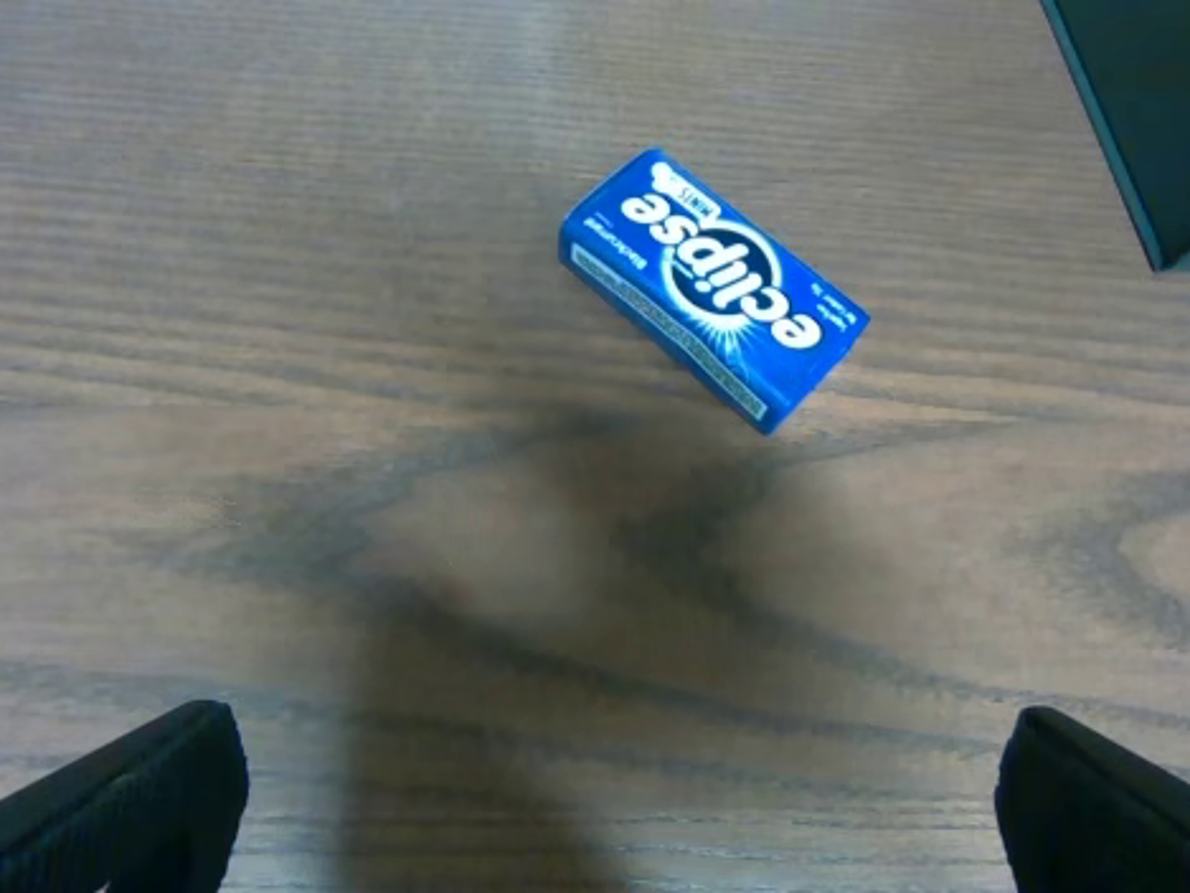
What gripper opening do I need for the blue rectangular Eclipse mint box @ (696,275)?
38 mm
wondering how long the blue rectangular Eclipse mint box @ (696,275) is
76 mm
What's the distance from my viewpoint to the blue rectangular Eclipse mint box @ (696,275)?
210 mm
